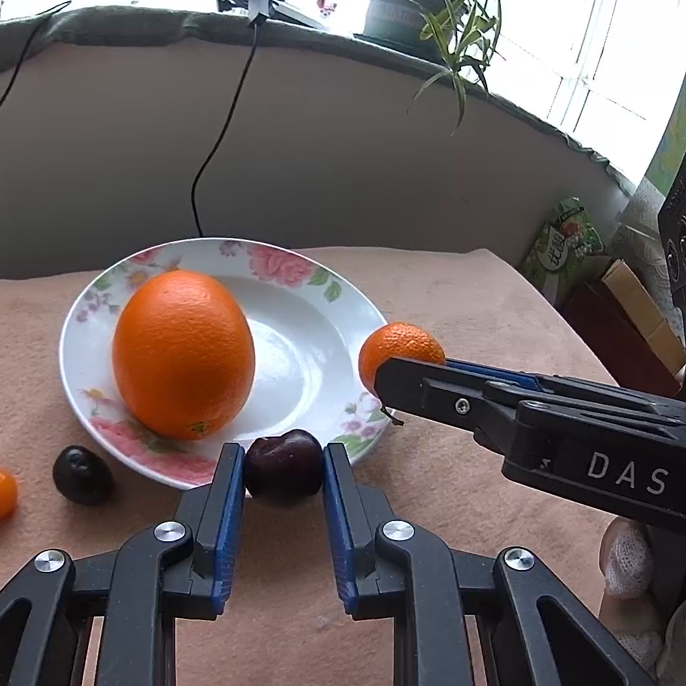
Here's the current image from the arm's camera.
Once the photo is flipped left to right, which side of the frame holds the large orange located at (x=183, y=351), left or right?
right
Is the large orange located at (x=183, y=351) neither right of the centre nor in the exact middle of the photo?
yes
